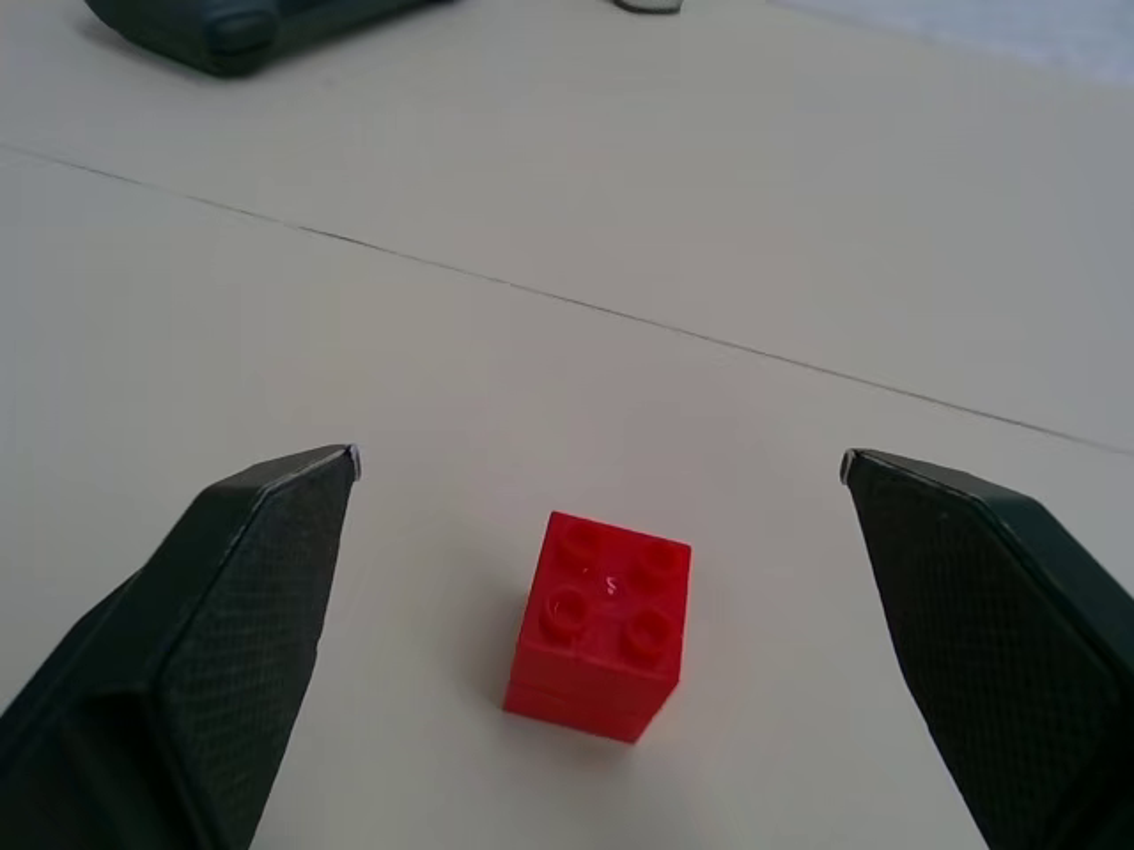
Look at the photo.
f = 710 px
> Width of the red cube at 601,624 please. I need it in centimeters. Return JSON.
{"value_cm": 3.0}
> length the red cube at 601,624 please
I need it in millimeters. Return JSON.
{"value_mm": 43}
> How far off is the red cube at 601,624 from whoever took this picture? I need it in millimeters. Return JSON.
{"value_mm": 131}
